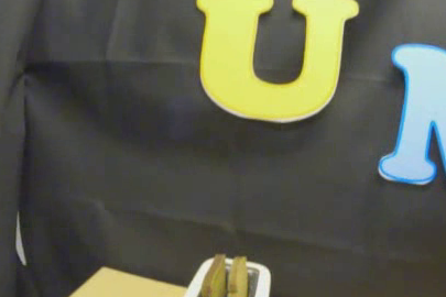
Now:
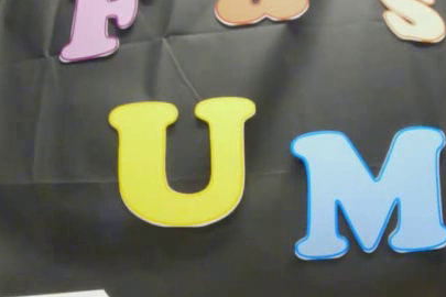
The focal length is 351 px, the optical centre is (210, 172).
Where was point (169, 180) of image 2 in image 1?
[255, 68]
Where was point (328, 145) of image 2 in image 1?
[432, 61]
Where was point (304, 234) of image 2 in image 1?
[391, 151]
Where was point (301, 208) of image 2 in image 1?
[393, 121]
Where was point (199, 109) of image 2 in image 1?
[298, 1]
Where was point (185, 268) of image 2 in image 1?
[258, 169]
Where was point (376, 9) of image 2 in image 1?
out of view
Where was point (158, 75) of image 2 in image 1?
out of view
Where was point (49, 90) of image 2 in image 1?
out of view
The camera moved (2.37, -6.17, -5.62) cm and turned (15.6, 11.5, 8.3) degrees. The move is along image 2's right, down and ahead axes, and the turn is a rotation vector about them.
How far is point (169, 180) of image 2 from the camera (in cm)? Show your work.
Same point in image 1: (255, 68)
Lens distortion: too large to triangulate
Depth ≈ 82.1 cm
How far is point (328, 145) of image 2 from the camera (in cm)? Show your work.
Same point in image 1: (432, 61)
Lens distortion: too large to triangulate
Depth ≈ 75.4 cm
